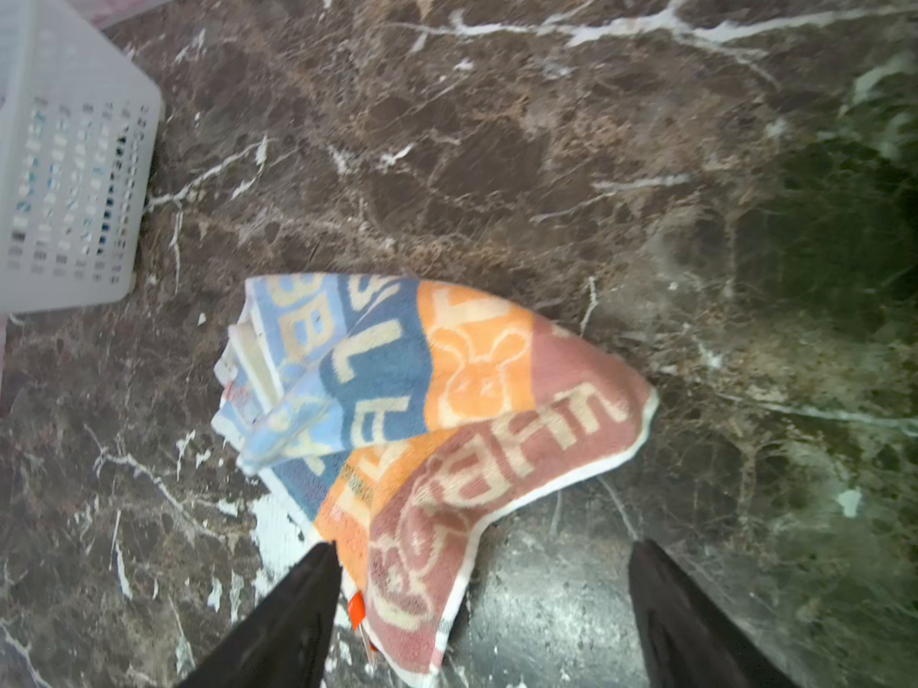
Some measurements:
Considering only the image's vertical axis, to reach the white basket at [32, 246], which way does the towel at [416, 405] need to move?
Up.

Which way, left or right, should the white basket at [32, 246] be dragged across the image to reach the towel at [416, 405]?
Right.

